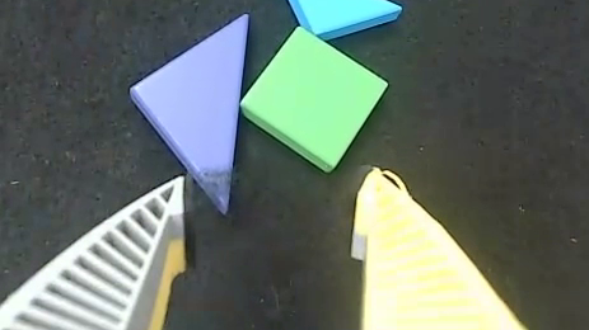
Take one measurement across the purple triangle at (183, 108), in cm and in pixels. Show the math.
Physical size ~ 3.2 cm
Opposite edges: (135, 103), (238, 114)
Size in the image = sqrt((238 - 135)**2 + (114 - 103)**2) = 104 px
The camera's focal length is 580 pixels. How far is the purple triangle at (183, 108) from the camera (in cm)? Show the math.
Distance from the camera = focal length * physical size / size in the image = 580 * 3.2 / 104 = 17.8 cm
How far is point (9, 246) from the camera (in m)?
0.165
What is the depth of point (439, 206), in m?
0.180
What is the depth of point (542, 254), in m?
0.176
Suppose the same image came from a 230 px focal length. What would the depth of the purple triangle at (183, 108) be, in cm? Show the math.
Distance from the camera = focal length * physical size / size in the image = 230 * 3.2 / 104 = 7.1 cm
